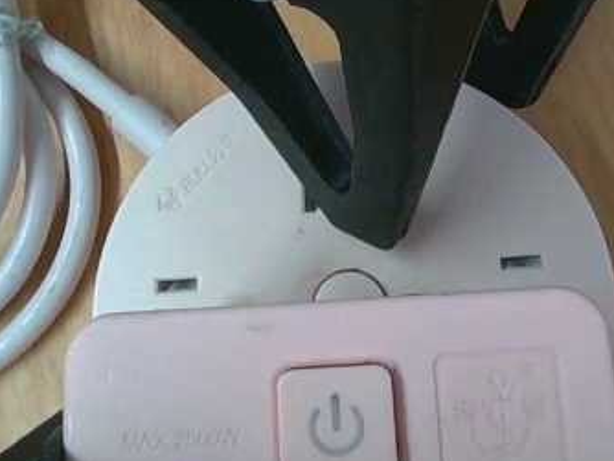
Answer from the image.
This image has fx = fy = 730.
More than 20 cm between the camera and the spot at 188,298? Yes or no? no
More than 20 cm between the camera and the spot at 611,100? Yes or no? no
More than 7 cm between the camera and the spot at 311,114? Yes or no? yes
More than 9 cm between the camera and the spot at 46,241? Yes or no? yes
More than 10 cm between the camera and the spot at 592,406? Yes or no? no
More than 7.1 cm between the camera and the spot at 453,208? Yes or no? yes
